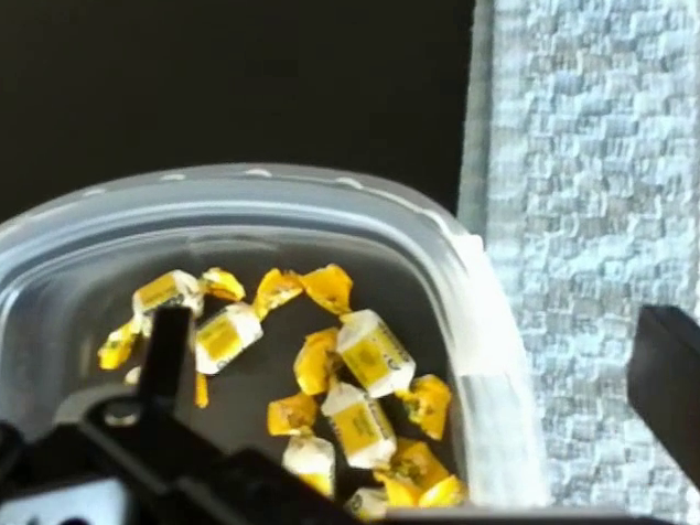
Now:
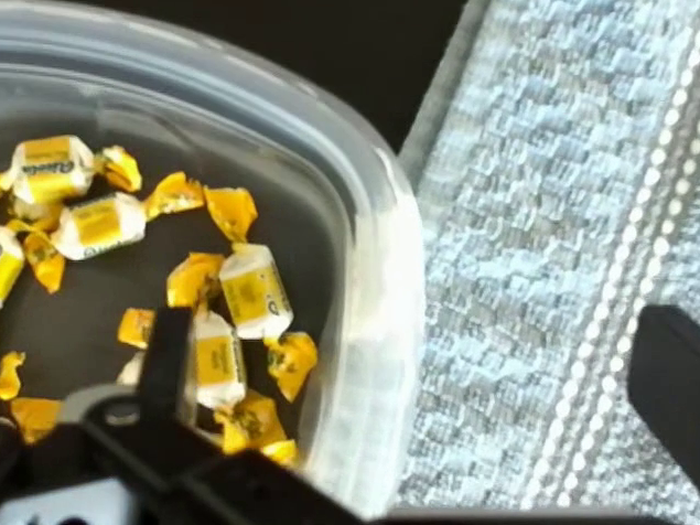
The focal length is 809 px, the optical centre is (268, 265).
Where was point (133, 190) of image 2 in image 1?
[240, 298]
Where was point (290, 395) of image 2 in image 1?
[437, 434]
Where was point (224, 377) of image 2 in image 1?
[371, 440]
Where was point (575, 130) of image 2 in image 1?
[617, 106]
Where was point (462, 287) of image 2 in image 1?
[560, 289]
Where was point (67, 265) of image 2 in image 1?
[208, 380]
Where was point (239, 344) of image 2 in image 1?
[376, 405]
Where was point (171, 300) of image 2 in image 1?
[302, 384]
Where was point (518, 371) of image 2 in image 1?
hidden
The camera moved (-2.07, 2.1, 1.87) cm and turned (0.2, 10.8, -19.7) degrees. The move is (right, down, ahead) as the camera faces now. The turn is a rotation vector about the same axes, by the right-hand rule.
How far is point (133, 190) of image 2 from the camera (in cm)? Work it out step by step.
Same point in image 1: (240, 298)
Lens distortion: small
With the camera's turn undone = (240, 298) rotated by (-0.2, -10.8, 19.7) degrees = (77, 264)
Disparity in y = 264 − 190 = 74 px
Pixels from centre = 264 − 265 = -1 px
Depth = (focal length × move down − pixels from centre × move ahead) / disparity = (809 × 2.1 − (-1) × 1.87) / 74 = (1698.9 − (-1.87)) / 74 = 1700.77 / 74 = 23.0 cm
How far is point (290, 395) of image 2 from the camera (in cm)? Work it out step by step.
Same point in image 1: (437, 434)
Lens distortion: small
With the camera's turn undone = (437, 434) rotated by (-0.2, -10.8, 19.7) degrees = (219, 455)
Disparity in x = 219 − 290 = -71 px
Pixels from centre = 219 − 268 = -49 px
Depth = (focal length × move right − pixels from centre × move ahead) / disparity = (809 × (-2.07) − (-49) × 1.87) / (-71) = (-1674.63 − (-91.63)) / (-71) = -1583 / (-71) = 22.3 cm
